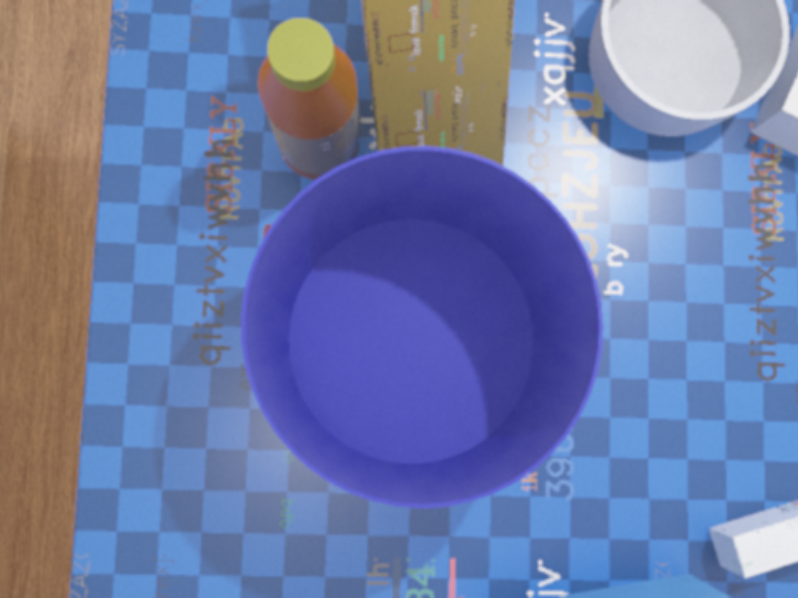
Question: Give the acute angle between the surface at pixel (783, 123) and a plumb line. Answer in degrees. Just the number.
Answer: 0

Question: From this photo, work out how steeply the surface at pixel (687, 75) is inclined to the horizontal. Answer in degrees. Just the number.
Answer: 0

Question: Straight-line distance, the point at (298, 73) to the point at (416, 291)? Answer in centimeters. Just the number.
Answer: 17.1

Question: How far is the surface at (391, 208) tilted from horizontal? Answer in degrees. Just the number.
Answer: 84

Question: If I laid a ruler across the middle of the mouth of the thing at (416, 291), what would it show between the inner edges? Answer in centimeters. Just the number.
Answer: 16.5

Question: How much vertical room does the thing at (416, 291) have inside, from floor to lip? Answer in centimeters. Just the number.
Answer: 12.0

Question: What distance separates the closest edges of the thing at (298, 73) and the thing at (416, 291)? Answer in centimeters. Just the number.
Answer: 2.8

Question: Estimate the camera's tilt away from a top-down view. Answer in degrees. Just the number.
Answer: 7

